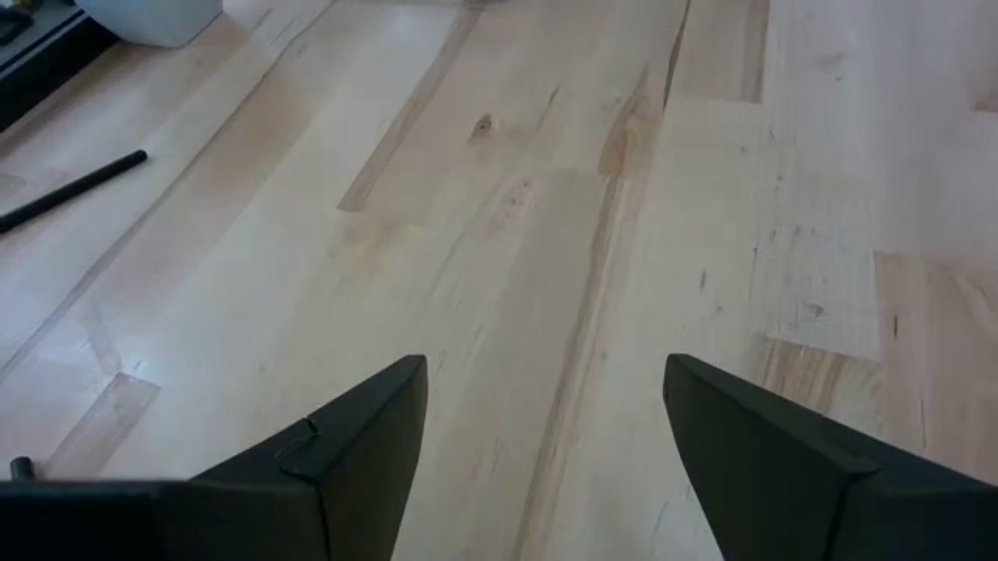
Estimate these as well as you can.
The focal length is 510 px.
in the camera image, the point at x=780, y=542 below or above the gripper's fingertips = below
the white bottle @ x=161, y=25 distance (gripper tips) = 343 millimetres
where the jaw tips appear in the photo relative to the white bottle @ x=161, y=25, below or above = below
